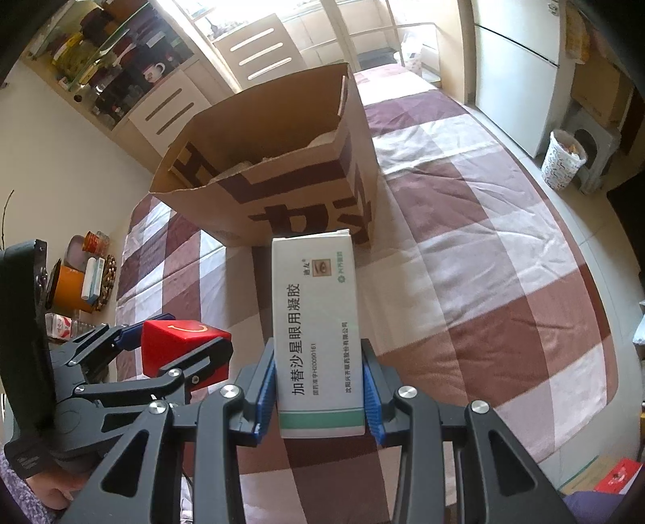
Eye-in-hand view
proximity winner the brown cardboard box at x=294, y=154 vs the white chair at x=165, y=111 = the brown cardboard box
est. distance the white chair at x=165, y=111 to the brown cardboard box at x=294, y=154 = 120.0 centimeters
